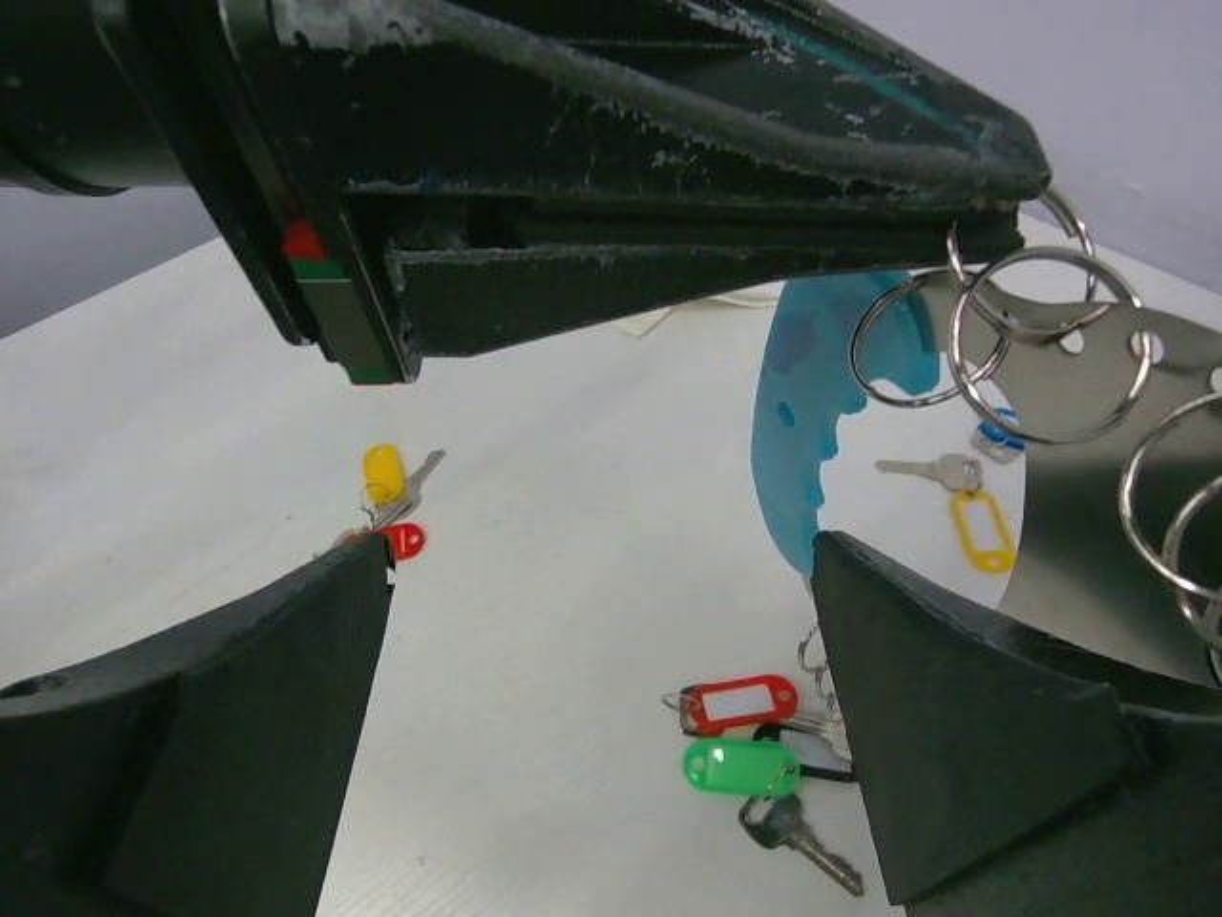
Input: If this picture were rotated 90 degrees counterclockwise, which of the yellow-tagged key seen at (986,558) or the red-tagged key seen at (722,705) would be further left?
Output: The yellow-tagged key
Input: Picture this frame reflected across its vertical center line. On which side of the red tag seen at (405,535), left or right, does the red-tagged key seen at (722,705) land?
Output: Left
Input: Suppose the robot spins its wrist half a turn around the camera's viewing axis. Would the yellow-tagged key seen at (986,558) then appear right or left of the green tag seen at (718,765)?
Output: Left
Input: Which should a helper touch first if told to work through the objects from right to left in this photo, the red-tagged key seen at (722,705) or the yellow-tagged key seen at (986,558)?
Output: The yellow-tagged key
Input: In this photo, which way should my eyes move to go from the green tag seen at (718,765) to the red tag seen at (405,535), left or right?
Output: Left
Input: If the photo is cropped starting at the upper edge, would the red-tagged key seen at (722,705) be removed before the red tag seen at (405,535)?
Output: No
